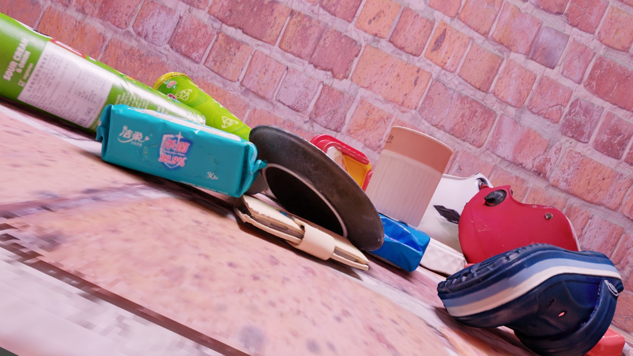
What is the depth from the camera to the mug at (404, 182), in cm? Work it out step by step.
Edge pixels: (424, 134), (388, 216)
Actual span across the view ≈ 11.7 cm
Apparent span = sqrt((424 - 388)^2 + (216 - 134)^2) = 90 px
Focal length ≈ 450 px
Distance from the camera = focal length * actual span / apparent span = 450 * 11.7 / 90 = 58.5 cm
